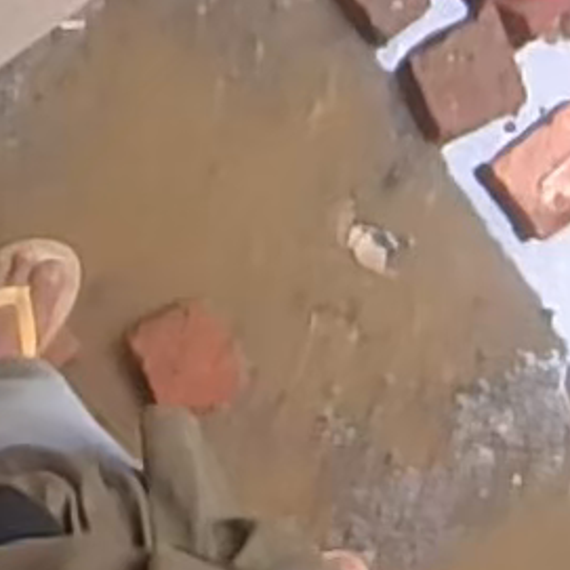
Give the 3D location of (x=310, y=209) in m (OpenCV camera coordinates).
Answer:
(0.026, -0.078, 1.392)

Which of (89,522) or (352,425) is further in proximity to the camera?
(352,425)

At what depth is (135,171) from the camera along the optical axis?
137.7 centimetres

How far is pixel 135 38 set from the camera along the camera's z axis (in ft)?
4.457

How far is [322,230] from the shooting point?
1392 mm

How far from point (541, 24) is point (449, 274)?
0.279 meters

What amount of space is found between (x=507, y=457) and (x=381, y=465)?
13.4 cm

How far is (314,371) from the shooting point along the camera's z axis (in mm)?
1390

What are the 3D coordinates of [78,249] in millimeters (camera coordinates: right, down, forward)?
(-210, -37, 1381)

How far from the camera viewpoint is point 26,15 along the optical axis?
4.282 feet

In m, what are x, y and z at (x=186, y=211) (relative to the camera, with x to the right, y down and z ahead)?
(-0.101, -0.075, 1.378)

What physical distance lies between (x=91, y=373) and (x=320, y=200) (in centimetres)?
29.5

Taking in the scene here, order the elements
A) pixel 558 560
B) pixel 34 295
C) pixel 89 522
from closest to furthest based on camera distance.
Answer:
1. pixel 89 522
2. pixel 34 295
3. pixel 558 560

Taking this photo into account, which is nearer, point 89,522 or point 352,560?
point 89,522

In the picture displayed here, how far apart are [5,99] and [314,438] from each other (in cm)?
46.3

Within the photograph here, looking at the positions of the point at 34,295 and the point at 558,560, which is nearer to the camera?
the point at 34,295

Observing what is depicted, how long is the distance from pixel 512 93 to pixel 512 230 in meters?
0.140

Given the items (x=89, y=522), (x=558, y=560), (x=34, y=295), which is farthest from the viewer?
(x=558, y=560)

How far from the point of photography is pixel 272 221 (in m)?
1.387

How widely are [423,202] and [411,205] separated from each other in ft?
0.043

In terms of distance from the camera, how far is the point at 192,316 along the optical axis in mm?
1342

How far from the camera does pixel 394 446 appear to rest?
4.582ft

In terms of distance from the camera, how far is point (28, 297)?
1284 mm
